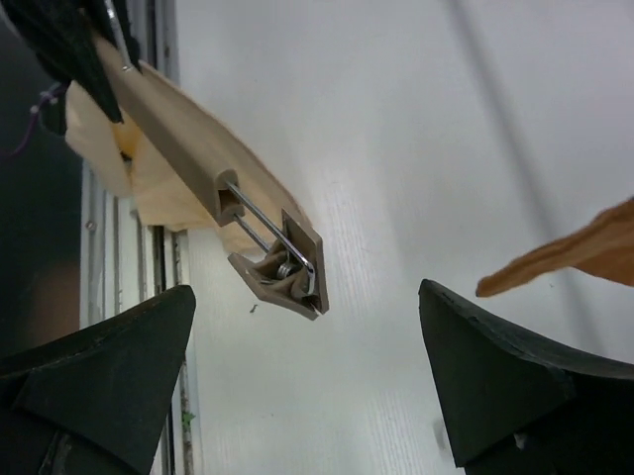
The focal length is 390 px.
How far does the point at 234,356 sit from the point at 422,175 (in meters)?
0.313

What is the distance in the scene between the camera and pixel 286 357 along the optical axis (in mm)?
430

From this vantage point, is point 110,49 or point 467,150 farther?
point 467,150

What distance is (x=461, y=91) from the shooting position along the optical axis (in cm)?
52.8

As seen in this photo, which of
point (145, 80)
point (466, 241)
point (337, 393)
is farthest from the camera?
point (466, 241)

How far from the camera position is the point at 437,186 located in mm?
487

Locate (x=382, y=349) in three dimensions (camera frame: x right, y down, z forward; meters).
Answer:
(0.070, 0.120, 0.430)

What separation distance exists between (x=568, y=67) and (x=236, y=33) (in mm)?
473

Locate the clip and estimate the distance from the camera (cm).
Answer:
[292,268], 13.8 cm

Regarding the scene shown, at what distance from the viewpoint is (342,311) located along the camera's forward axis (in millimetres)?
445

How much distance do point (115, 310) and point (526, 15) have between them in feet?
2.254

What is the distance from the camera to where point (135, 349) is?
0.102 metres

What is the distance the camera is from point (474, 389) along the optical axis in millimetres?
96

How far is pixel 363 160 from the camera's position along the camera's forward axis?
502mm

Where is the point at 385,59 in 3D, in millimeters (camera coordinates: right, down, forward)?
(94, -255, 549)

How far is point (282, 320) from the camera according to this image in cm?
44.4

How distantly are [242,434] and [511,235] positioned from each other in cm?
37.9

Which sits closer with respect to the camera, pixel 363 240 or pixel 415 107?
pixel 363 240
